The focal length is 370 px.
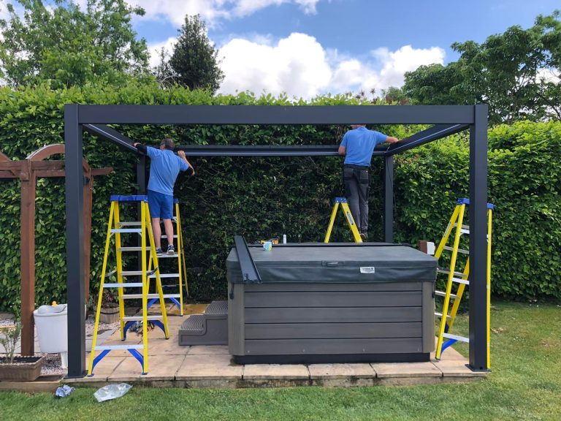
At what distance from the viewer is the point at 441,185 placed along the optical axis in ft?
16.8

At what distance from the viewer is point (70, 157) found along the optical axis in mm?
2811

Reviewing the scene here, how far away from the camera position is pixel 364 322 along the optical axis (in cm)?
306

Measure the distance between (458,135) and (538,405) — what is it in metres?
4.91

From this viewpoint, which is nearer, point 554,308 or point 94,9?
point 554,308

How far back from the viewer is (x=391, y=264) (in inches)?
119

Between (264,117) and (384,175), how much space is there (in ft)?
8.90

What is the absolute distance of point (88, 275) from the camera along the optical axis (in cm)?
415

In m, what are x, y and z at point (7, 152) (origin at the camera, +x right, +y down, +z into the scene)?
(-3.32, -0.71, 4.50)

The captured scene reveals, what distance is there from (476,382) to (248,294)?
1.89 meters

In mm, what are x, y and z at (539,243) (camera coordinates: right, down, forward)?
(3597, 452, 5133)

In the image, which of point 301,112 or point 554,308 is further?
point 554,308

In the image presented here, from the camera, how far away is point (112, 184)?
182 inches

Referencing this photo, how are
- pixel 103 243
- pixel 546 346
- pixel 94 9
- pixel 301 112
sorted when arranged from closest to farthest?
pixel 301 112 → pixel 546 346 → pixel 103 243 → pixel 94 9

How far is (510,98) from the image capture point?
55.1 ft

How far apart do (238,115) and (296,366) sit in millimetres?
2059

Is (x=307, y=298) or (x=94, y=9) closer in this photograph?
(x=307, y=298)

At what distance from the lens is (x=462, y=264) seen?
205 inches

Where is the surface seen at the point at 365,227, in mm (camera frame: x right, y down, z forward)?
(1090, 220, 4730)

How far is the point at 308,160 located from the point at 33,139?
11.3ft

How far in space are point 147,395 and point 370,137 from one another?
3.48 m

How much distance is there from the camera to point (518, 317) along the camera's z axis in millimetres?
4625

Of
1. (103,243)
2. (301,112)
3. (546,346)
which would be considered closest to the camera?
(301,112)
